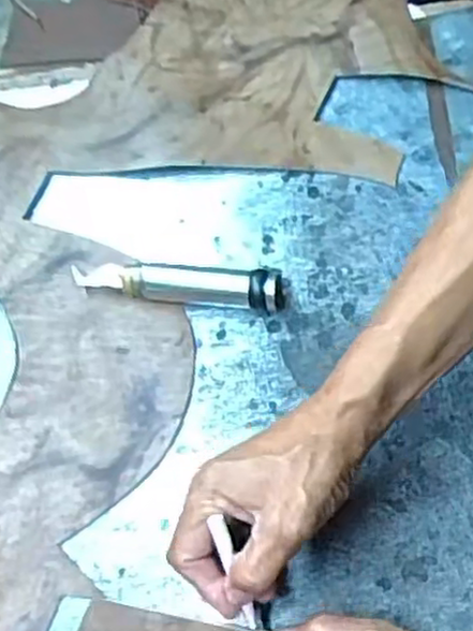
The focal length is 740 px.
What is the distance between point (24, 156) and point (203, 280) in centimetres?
18.1

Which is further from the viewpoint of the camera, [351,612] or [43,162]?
[43,162]

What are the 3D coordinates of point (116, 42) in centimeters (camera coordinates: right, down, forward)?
(-8.9, -21.3, 68.0)

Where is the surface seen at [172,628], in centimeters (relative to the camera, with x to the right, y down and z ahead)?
(-3.8, 18.4, 42.0)

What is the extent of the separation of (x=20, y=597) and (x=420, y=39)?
0.48 meters

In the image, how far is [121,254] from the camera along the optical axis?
561 mm

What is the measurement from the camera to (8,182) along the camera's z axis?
59.8cm

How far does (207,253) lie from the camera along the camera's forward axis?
21.69 inches

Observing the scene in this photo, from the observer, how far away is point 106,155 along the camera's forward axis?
59.9 cm

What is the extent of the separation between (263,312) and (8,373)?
0.568 ft

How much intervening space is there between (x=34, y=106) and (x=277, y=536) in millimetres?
414

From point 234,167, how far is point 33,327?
18.0 centimetres

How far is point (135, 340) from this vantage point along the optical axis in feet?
1.72

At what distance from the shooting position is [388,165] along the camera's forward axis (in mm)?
548

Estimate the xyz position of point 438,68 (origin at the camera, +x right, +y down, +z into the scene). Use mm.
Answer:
(152, -178, 566)

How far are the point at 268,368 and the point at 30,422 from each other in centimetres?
15.8

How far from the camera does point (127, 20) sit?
2.257 feet

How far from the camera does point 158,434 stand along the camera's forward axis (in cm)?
48.8

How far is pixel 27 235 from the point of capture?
57.8 centimetres
